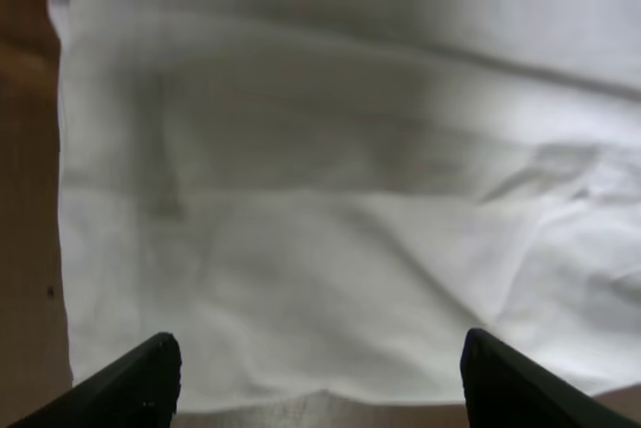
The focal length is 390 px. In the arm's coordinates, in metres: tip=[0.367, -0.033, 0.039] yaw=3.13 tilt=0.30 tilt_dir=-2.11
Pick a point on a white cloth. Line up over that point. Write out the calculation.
White cloth: at (346, 196)
Spot straight below the gripper: (290, 279)
Gap right in the image ≈ 0.021 m
Gap up in the image ≈ 0.030 m
Image right, in the arm's axes = (cos(yaw), sin(yaw)) = (cos(3.13), sin(3.13)) = (-1.000, 0.012)
Image up, in the arm's axes = (-sin(yaw), cos(yaw)) = (-0.012, -1.000)
Move = gap right × image right + gap up × image up = 0.021 × (-1.000, 0.012) + 0.030 × (-0.012, -1.000) = (-0.021, -0.030) m
Target = tip + move = (0.367, -0.033) + (-0.021, -0.030) = (0.346, -0.063) m
Distance to move = √((-0.021)² + (-0.030)²) = 0.037 m
Lined up before moving (within 0.02 m)? 0.037 ≥ 0.02, so no
